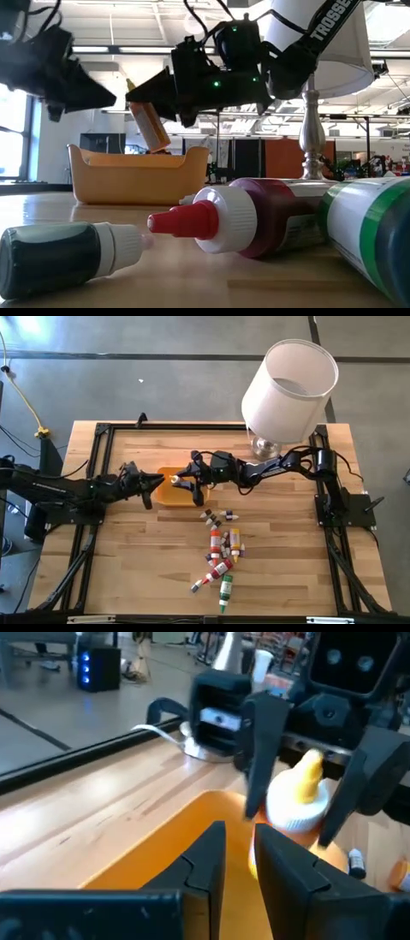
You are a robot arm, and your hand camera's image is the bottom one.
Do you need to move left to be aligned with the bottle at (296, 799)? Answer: no
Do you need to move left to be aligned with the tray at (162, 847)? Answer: yes
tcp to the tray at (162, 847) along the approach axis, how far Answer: approximately 3.6 inches
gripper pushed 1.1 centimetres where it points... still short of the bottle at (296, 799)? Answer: yes
